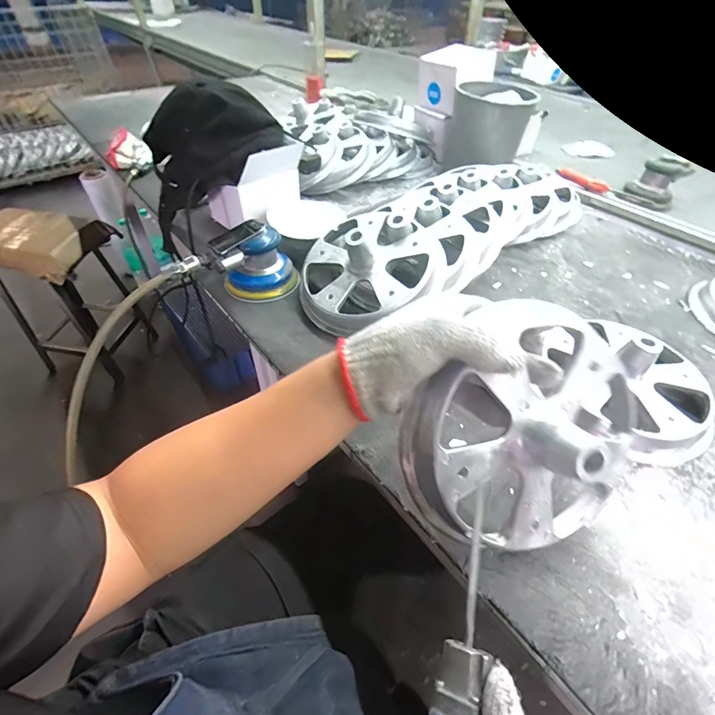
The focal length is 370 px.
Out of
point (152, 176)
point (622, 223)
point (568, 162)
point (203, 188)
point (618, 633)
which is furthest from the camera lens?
point (568, 162)

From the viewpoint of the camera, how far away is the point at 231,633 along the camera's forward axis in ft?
1.28

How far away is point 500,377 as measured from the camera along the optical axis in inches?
11.67

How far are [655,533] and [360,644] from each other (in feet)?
1.31

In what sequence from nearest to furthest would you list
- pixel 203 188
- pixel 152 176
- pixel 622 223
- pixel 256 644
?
1. pixel 256 644
2. pixel 203 188
3. pixel 622 223
4. pixel 152 176

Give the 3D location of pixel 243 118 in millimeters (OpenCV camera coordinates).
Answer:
(-166, -348, 546)

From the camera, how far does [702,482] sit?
1.277ft

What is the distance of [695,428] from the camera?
404mm

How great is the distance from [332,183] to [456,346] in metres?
0.64

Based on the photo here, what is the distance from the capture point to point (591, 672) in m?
0.28

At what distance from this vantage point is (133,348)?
4.712ft

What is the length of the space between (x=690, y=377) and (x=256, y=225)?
589 millimetres

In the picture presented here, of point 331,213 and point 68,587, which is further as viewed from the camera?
point 331,213

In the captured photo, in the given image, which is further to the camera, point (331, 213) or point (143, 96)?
point (143, 96)

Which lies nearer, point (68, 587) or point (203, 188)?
point (68, 587)

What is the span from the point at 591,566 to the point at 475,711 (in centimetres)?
19.7

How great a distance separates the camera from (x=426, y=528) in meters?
0.35

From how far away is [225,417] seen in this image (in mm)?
312

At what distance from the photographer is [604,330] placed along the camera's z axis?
1.652ft

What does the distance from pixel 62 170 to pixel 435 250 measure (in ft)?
7.59

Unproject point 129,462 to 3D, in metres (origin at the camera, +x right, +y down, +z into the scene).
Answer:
(-0.187, 0.086, 0.306)

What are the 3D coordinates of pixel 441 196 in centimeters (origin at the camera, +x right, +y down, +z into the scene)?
(13.7, -26.2, 60.8)

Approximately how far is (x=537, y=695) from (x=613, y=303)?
0.85 m
